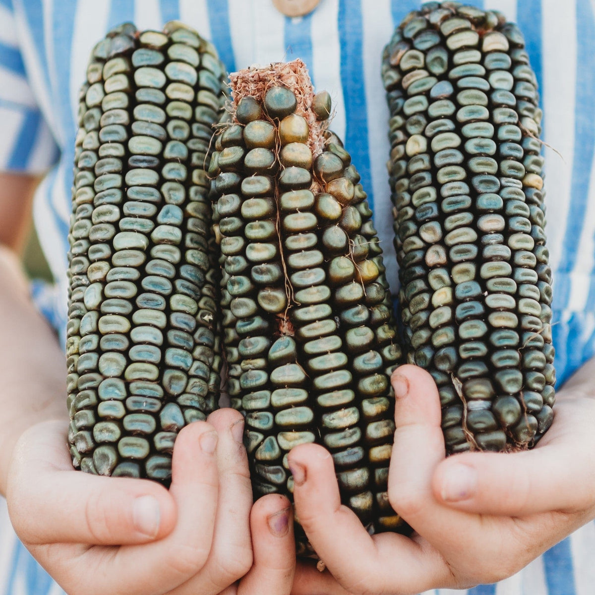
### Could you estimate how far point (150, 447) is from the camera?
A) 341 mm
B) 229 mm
B)

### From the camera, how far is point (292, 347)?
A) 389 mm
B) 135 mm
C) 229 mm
C)

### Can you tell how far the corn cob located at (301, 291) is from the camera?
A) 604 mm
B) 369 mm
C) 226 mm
C)

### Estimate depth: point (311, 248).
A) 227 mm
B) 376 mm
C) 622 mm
A)

